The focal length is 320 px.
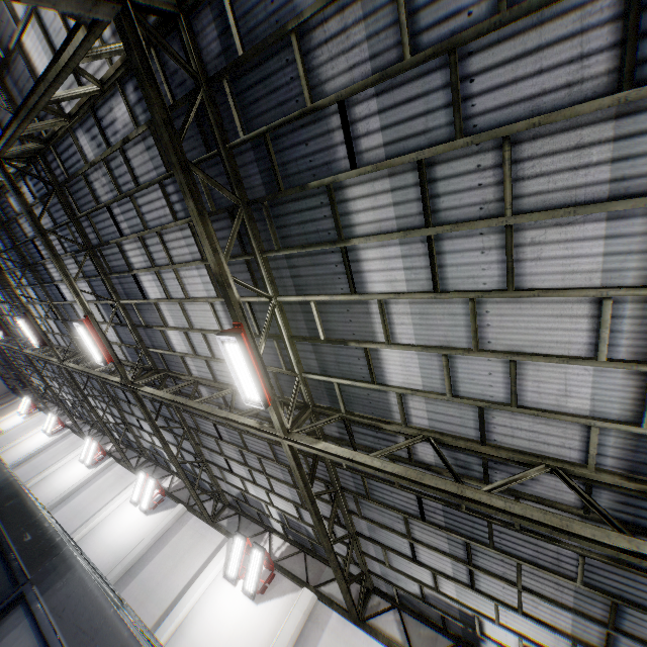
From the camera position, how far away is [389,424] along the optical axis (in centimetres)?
658

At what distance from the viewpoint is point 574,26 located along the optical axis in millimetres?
2932

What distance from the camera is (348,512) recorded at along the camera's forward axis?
9227 mm

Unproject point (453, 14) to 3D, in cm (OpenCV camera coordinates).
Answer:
(134, -318, 333)

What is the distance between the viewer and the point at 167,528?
48.4 feet

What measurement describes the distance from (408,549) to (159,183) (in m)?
10.8

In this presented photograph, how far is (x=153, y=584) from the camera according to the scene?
12.7 meters

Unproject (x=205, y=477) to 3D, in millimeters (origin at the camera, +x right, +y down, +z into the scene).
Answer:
(-5634, 7376, 15477)

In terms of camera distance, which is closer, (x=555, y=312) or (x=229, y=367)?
(x=555, y=312)

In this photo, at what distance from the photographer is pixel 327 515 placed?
10.2m

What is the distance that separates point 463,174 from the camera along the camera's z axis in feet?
12.9

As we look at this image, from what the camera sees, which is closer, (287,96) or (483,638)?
(287,96)

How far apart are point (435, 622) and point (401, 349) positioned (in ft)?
31.0

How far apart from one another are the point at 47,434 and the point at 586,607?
3318 centimetres

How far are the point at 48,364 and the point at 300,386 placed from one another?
2600 cm

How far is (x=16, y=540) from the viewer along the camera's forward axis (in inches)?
139

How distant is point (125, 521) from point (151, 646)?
1630 centimetres

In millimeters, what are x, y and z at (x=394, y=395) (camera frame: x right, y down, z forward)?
(1377, 1396, 6250)

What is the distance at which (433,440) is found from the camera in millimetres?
5895

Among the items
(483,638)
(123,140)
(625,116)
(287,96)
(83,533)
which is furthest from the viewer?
(83,533)

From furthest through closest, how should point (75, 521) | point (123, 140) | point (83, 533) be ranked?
point (75, 521)
point (83, 533)
point (123, 140)

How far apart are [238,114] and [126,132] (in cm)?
347

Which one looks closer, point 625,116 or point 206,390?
point 625,116
